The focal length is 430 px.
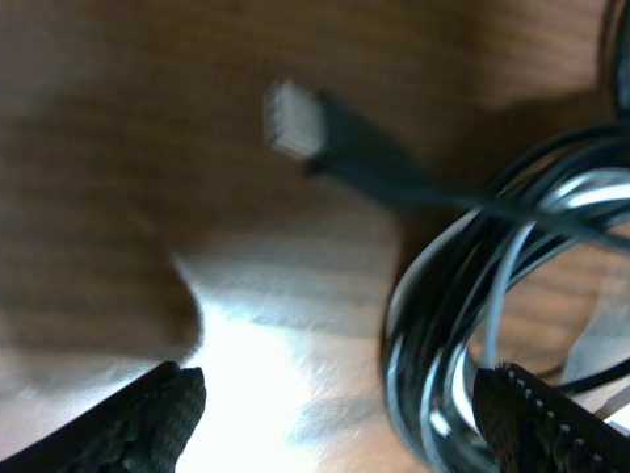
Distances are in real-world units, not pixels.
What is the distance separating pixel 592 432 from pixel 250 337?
75 millimetres

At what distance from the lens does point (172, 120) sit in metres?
0.087

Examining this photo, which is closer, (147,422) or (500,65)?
(147,422)

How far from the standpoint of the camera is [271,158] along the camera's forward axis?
9.5 cm

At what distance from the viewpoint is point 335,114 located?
0.093m

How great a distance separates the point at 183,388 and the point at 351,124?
2.74 inches

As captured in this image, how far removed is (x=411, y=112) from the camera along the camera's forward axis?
0.099 meters

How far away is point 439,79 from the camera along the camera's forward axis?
0.322 feet

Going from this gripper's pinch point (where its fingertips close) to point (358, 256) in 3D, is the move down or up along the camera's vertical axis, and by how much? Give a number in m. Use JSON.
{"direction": "up", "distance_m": 0.029}

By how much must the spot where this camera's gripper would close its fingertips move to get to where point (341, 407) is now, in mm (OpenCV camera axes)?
(3, 16, 29)

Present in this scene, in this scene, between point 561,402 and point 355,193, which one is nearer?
point 561,402

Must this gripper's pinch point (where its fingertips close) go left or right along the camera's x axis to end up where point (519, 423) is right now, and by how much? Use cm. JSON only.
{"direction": "right", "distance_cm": 3.5}

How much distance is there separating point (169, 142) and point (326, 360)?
69 millimetres

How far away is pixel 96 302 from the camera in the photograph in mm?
96

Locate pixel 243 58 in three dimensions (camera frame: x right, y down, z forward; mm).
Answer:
(-14, -36, 87)

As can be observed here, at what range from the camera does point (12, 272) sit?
0.090 m

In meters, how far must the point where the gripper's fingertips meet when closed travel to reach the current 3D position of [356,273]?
0.029

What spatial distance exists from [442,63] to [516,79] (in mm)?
21

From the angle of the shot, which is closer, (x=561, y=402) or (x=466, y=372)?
(x=561, y=402)

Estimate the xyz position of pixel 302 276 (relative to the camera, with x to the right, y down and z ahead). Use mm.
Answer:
(-3, 10, 107)

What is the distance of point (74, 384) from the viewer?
0.101 meters

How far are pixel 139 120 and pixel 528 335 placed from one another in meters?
0.128

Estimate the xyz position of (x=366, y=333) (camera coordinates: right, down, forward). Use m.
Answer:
(0.014, 0.027, 0.118)

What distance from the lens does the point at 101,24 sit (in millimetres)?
79

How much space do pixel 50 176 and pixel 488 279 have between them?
9.6 centimetres
